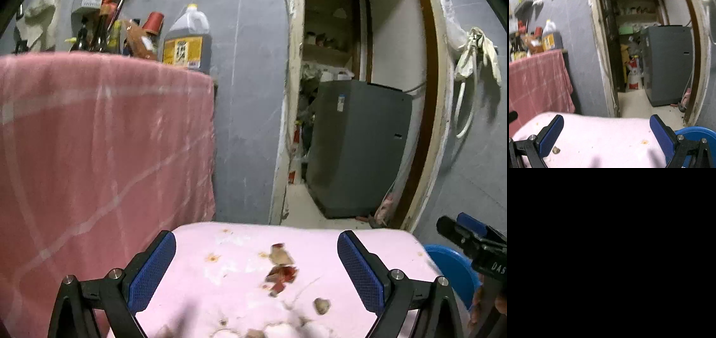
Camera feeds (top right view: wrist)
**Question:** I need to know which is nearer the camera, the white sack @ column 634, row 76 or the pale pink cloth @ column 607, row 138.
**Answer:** the pale pink cloth

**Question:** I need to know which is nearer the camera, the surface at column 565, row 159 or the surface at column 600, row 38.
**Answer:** the surface at column 565, row 159

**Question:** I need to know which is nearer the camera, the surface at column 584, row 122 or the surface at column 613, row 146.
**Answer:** the surface at column 613, row 146

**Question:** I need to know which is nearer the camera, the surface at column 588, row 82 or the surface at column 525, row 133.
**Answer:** the surface at column 525, row 133

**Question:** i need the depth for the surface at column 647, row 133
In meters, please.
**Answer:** ~0.200 m

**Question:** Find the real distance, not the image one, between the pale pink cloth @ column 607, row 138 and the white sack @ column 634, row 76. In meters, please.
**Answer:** ~1.346 m

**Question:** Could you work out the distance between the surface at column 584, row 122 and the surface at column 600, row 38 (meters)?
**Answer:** ~0.467 m

